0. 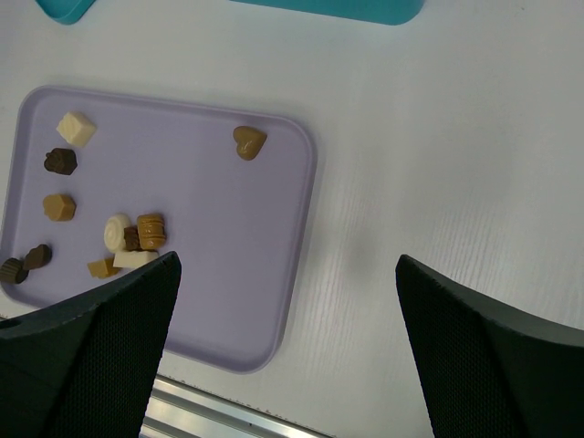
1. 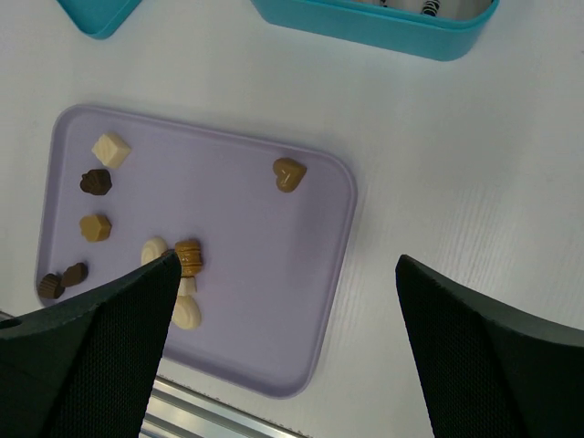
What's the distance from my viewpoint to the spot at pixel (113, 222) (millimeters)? 355mm
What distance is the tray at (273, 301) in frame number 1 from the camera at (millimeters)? 320mm
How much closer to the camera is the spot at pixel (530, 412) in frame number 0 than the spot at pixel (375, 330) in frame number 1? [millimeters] 234mm
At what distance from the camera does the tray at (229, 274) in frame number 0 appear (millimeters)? 314mm
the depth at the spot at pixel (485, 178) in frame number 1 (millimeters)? 273mm
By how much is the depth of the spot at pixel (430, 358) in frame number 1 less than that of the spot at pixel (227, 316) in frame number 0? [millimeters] 203mm
